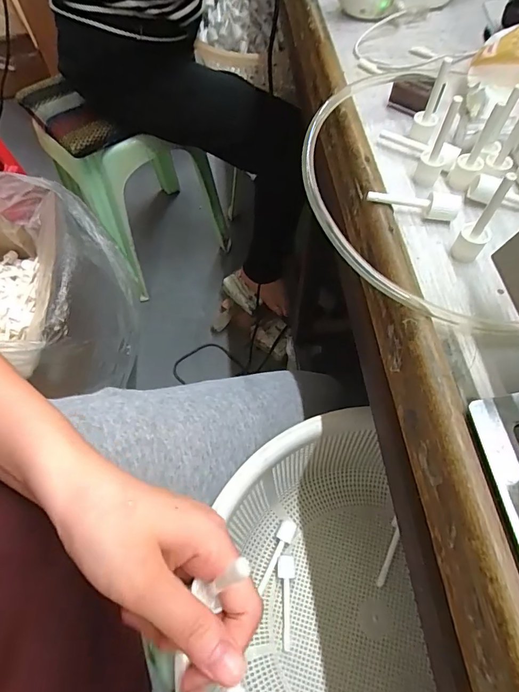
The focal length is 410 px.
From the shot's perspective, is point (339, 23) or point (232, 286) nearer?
point (339, 23)

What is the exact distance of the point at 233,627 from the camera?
192mm

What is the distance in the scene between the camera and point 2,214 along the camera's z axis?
0.715m

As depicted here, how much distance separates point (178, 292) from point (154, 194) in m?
0.374

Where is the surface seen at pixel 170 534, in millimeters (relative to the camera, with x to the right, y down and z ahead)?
(-41, 87, 191)

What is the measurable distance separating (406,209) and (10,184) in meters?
0.695

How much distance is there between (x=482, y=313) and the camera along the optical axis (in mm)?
259

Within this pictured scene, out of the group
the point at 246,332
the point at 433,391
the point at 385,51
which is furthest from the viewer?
the point at 246,332

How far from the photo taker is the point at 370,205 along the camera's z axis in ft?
1.014

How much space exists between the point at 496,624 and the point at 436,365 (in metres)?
0.126

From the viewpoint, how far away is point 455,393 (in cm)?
23.1

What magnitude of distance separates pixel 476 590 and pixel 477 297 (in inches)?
6.72

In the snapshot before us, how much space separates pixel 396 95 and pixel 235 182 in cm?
110.1

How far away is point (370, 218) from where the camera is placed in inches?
12.16

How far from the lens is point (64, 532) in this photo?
18.6cm

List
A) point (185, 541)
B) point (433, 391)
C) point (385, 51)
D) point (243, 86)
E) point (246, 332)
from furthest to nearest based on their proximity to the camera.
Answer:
1. point (246, 332)
2. point (243, 86)
3. point (385, 51)
4. point (433, 391)
5. point (185, 541)

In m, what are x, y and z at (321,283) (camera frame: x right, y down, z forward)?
(0.158, -0.161, 1.059)

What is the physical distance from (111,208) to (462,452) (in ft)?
2.946

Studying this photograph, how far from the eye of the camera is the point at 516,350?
0.255 meters

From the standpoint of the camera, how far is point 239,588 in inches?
7.70

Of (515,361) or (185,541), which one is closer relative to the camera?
(185,541)

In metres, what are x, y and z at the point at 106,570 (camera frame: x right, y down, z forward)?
(-0.066, 0.096, 0.177)

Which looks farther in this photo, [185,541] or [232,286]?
[232,286]
